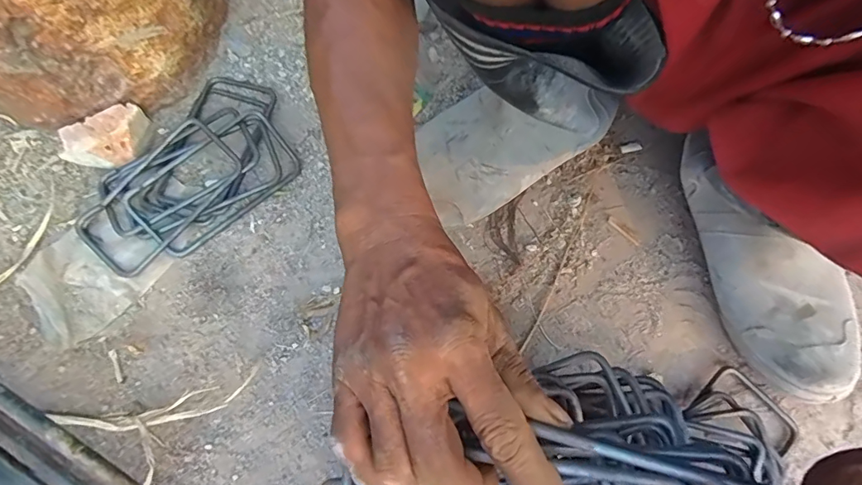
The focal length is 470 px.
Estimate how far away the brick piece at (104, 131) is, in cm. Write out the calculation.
Opposite edges: (61, 158), (150, 120)
Actual size ≈ 9.0 cm
Size in the image = √((150 - 61)² + (158 - 120)²) = 97 px
Distance from the camera = focal length · actual size / size in the image = 470 · 9.0 / 97 = 43.6 cm
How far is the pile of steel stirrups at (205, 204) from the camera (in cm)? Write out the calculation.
Opposite edges: (99, 259), (276, 96)
Actual size ≈ 22.3 cm
Size in the image = √((276 - 99)² + (259 - 96)²) = 241 px
Distance from the camera = focal length · actual size / size in the image = 470 · 22.3 / 241 = 43.5 cm
